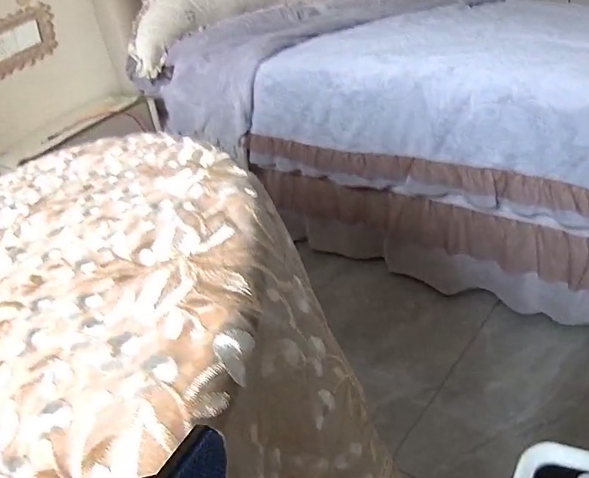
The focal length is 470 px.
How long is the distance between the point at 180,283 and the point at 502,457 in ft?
2.043

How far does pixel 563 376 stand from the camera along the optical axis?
0.712 meters

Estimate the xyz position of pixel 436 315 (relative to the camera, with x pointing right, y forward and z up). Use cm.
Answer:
(29.0, 92.6, -15.7)

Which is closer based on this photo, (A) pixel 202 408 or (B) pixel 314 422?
(A) pixel 202 408

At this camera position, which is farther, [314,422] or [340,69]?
[340,69]

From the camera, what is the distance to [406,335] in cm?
90.1

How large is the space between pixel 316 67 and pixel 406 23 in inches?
16.64

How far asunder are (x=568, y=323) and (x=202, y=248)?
31.18 inches

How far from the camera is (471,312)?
0.906m

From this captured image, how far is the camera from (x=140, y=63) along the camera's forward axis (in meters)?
1.320

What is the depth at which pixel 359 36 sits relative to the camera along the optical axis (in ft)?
3.587

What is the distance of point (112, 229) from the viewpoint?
1.044 feet

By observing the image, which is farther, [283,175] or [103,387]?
[283,175]

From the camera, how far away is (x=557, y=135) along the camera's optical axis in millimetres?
632

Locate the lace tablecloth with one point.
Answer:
(28, 329)

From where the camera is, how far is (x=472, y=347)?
32.67 inches

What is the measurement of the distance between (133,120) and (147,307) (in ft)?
4.083

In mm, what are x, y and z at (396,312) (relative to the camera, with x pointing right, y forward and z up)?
(213, 962, -154)
